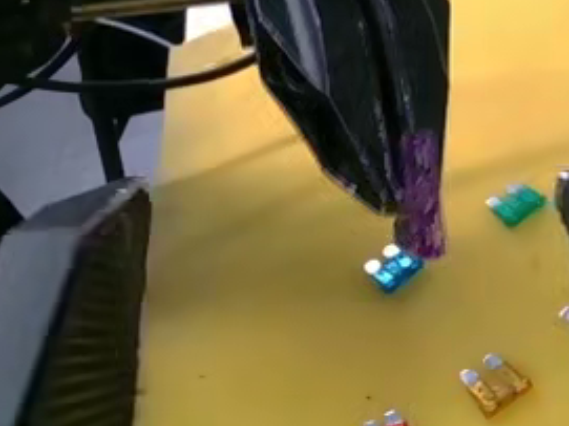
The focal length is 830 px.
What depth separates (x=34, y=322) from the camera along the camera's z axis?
66mm

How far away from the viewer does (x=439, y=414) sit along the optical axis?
0.896 ft

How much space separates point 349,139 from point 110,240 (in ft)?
0.175

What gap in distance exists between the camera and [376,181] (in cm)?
12.3

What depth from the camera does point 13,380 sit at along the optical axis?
0.062 metres

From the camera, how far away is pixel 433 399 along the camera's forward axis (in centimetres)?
27.7

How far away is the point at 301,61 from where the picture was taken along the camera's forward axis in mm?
133

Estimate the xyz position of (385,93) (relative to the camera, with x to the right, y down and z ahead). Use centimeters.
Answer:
(1.6, -1.9, 13.0)

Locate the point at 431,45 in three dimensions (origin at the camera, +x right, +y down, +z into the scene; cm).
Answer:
(2.5, -2.8, 13.5)

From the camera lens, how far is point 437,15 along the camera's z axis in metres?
0.140

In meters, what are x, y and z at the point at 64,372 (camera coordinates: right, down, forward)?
(-0.018, 0.013, 0.067)

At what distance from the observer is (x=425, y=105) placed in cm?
12.6

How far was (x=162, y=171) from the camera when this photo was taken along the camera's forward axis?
0.422m
